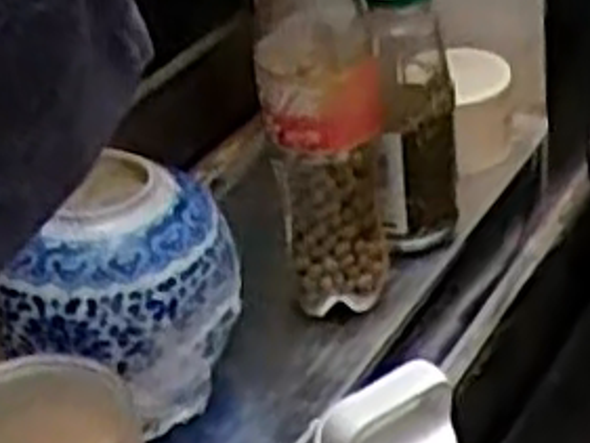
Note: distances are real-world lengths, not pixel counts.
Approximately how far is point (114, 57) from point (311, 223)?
13.75 inches

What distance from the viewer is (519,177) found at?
0.850 meters

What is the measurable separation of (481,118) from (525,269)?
12.6cm

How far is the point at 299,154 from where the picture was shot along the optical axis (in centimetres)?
63.8

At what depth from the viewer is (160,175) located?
617mm

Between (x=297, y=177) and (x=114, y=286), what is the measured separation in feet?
0.391

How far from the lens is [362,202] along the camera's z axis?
2.205 feet

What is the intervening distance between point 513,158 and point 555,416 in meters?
0.179

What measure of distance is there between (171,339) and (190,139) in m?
0.378

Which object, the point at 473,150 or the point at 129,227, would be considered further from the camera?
the point at 473,150

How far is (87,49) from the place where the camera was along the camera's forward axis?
295 mm

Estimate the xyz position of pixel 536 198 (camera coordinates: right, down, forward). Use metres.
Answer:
(0.170, -0.016, 0.872)

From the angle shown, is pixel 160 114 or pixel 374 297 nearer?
pixel 374 297

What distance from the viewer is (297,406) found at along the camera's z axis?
646 millimetres

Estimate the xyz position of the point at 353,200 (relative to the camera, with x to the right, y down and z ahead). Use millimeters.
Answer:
(32, -11, 669)

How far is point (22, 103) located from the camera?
28.0 cm

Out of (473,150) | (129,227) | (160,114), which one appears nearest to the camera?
(129,227)

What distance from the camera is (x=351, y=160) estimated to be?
648 mm

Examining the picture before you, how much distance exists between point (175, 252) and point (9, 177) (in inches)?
12.16

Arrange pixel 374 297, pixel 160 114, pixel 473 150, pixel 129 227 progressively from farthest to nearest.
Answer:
pixel 160 114 > pixel 473 150 > pixel 374 297 > pixel 129 227

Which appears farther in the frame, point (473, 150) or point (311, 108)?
point (473, 150)

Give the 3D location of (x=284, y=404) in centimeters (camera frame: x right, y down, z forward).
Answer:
(-0.5, 9.5, 64.4)

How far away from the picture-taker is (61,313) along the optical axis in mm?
585
